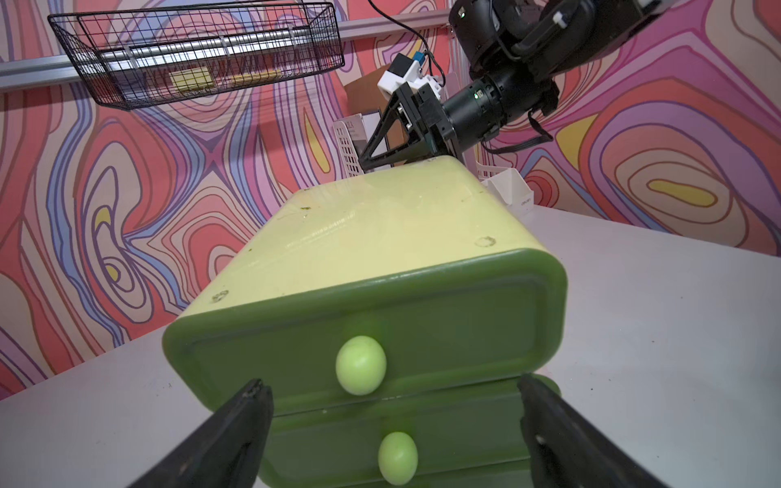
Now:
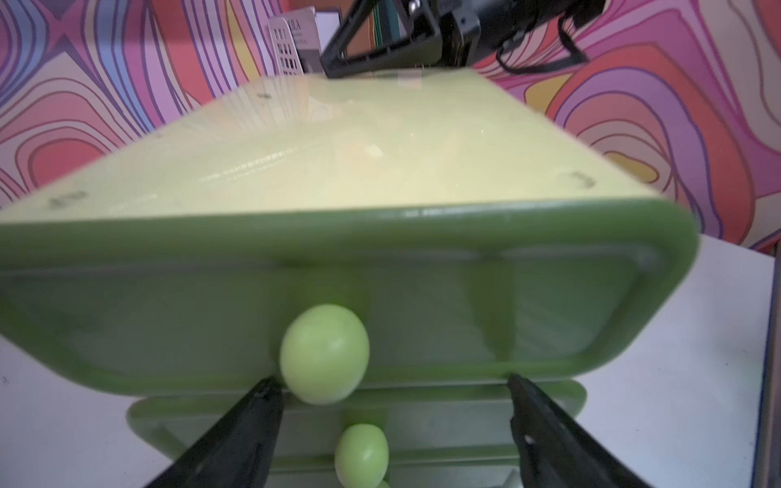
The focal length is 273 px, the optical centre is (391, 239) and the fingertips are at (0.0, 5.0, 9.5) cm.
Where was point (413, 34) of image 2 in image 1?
[409, 141]
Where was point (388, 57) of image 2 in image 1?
[397, 155]
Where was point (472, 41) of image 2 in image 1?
[452, 139]
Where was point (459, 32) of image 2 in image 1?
[441, 135]
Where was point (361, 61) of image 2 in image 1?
[381, 159]
